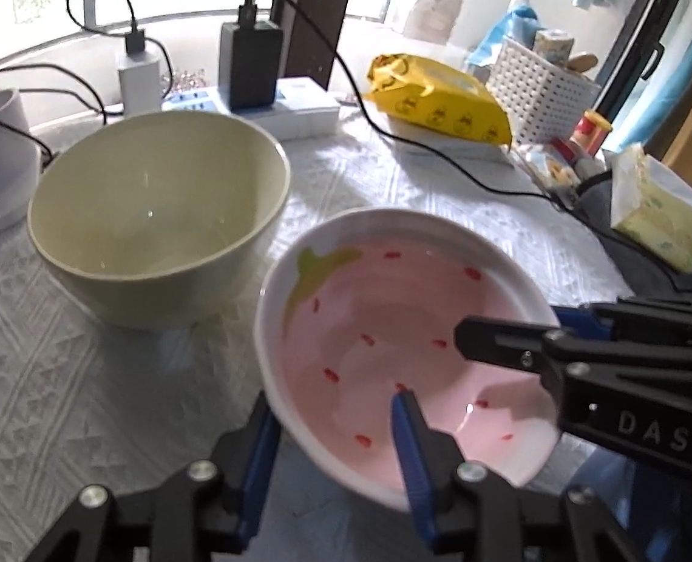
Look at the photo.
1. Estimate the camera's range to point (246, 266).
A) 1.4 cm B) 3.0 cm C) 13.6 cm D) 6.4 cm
C) 13.6 cm
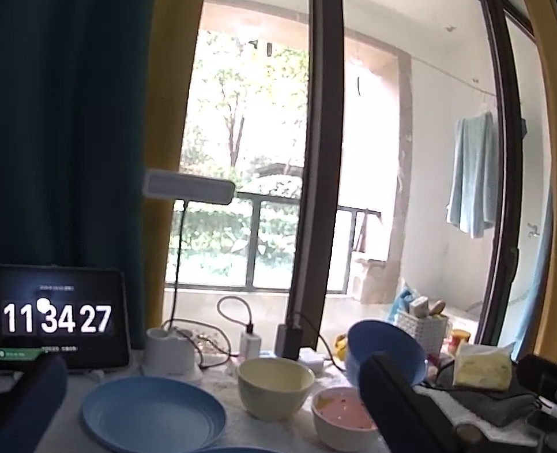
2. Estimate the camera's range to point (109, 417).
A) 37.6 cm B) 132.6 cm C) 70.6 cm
A) 37.6 cm
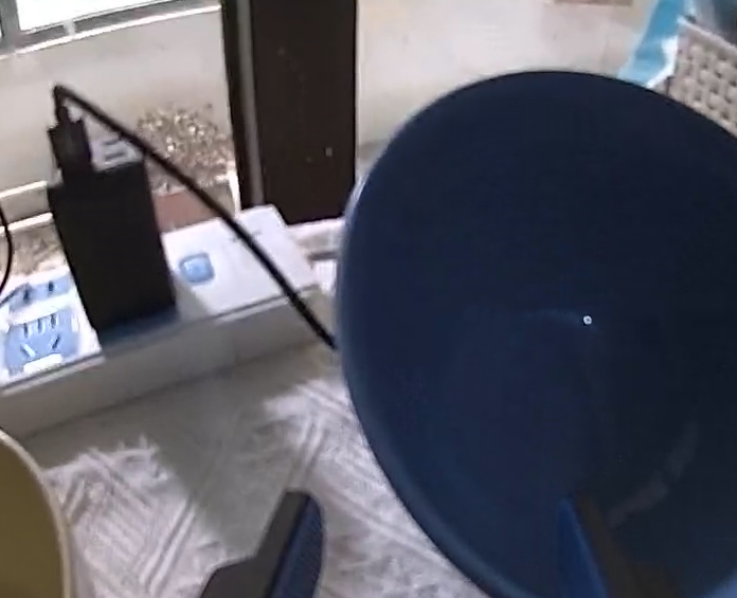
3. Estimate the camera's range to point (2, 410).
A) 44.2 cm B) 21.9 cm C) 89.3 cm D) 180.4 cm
B) 21.9 cm
